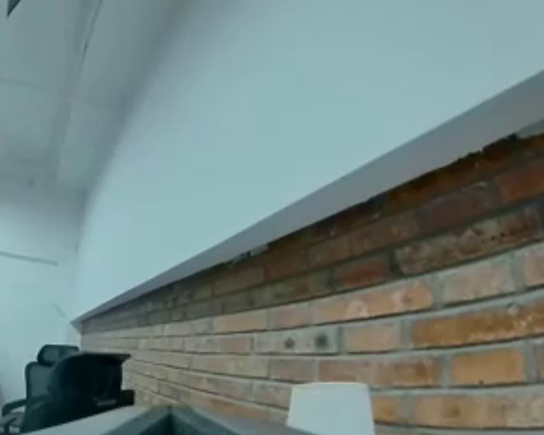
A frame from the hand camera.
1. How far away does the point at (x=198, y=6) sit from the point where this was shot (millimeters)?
1264 mm
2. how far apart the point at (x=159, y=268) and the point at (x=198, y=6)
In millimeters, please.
1288 mm
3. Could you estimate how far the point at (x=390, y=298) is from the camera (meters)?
0.503 m
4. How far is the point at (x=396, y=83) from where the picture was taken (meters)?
0.429 m
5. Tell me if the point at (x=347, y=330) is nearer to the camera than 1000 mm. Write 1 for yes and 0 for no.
1
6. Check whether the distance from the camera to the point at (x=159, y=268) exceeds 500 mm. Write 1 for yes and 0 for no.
1
